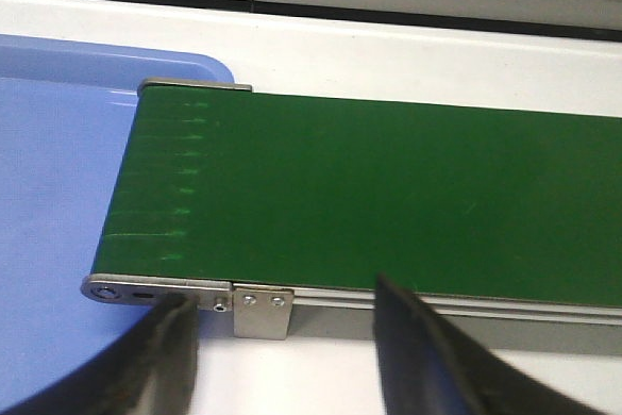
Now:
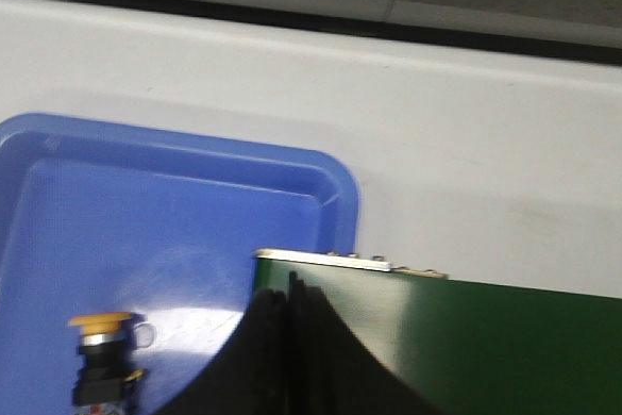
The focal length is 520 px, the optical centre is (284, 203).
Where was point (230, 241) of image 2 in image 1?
[126, 130]
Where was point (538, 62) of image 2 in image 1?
[372, 24]
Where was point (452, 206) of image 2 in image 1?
hidden
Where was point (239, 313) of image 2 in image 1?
hidden
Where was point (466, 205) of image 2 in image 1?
hidden
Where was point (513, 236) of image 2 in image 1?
hidden
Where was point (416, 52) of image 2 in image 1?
[280, 19]
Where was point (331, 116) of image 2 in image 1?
[214, 53]
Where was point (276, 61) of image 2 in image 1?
[171, 22]
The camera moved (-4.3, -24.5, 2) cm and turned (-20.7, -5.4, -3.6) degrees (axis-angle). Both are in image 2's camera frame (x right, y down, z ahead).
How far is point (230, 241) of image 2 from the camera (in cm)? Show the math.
In image 1: (126, 130)
Lens distortion: small
Corrected for the turn = (126, 130) rotated by (20.7, 5.4, 3.6) degrees = (174, -87)
Parallax in y = -87 - 241 = -328 px
Pixels from centre = -87 - 203 = -290 px
Depth = (focal length * move down - pixels from centre * move ahead) / parallax = (520 * (-24.5) - (-290) * 2) / (-328) = (-12740 - (-580)) / (-328) = -12160 / (-328) = 37.1 cm
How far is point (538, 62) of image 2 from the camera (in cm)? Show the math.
In image 1: (372, 24)
Lens distortion: small
Corrected for the turn = (372, 24) rotated by (20.7, 5.4, 3.6) degrees = (472, -227)
Parallax in y = -227 - 62 = -289 px
Pixels from centre = -227 - 203 = -430 px
Depth = (focal length * move down - pixels from centre * move ahead) / parallax = (520 * (-24.5) - (-430) * 2) / (-289) = (-12740 - (-860)) / (-289) = -11880 / (-289) = 41.1 cm
